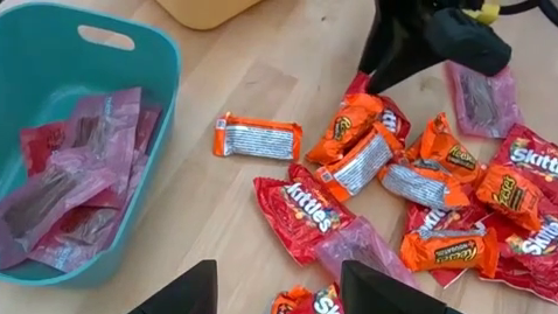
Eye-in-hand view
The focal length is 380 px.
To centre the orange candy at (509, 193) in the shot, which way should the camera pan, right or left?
Right.
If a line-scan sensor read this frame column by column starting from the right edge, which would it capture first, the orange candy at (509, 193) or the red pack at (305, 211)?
The orange candy.
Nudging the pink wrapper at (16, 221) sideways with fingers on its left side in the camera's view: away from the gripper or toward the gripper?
Toward the gripper.
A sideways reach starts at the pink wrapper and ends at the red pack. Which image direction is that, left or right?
Right.
